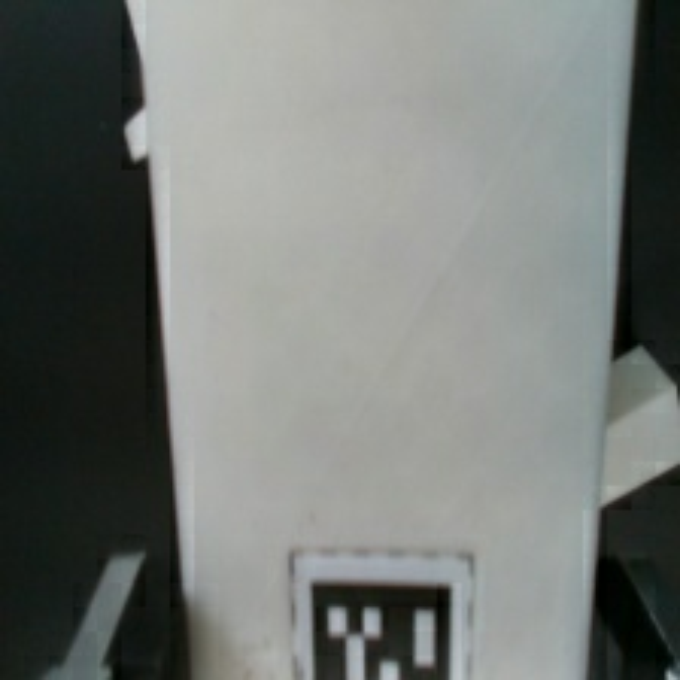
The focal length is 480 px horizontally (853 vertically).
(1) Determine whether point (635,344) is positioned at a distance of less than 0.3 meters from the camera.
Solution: yes
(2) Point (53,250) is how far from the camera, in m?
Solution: 0.235 meters
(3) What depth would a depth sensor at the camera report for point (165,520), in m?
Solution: 0.255 meters
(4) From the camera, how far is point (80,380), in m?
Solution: 0.244 meters
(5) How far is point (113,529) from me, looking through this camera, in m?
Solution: 0.257 meters
